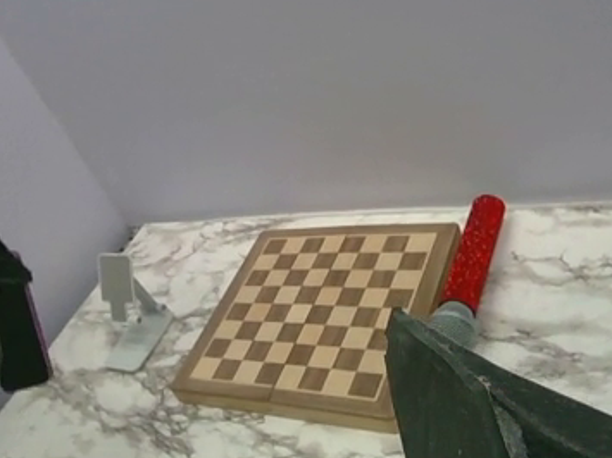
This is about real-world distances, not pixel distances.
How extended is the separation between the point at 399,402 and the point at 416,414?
0.011m

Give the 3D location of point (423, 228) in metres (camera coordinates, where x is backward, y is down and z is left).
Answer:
(-0.869, -0.001, -0.143)

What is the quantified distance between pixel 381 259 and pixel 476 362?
73.9 cm

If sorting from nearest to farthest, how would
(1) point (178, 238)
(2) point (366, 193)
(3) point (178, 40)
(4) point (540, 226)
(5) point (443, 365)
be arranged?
(5) point (443, 365)
(4) point (540, 226)
(3) point (178, 40)
(2) point (366, 193)
(1) point (178, 238)

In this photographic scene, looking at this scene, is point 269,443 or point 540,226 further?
point 540,226

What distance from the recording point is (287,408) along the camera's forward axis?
0.729 metres

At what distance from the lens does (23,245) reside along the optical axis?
1.025 m

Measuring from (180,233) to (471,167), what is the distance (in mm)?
489

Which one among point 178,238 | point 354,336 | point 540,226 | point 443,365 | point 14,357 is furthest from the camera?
point 178,238

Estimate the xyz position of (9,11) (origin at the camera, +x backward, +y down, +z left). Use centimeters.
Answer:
(-96.8, -32.8, 44.3)

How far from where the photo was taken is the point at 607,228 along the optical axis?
79.6 cm

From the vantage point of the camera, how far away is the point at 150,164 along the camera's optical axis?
1.093m

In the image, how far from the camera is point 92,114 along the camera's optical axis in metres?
1.060

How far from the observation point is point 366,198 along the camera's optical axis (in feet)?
3.208

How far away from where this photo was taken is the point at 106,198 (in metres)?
1.186

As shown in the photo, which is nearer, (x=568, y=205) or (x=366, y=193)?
(x=568, y=205)

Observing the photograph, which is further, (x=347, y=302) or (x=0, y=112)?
(x=0, y=112)

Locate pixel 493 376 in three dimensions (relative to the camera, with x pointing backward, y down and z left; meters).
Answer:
(-0.107, 0.022, -0.028)

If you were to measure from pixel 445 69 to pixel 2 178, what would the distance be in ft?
2.182

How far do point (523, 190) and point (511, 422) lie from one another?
82.5 centimetres

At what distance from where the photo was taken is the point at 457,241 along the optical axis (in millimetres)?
836

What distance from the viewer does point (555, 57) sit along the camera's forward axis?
2.456ft

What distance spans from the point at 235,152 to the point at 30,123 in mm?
348
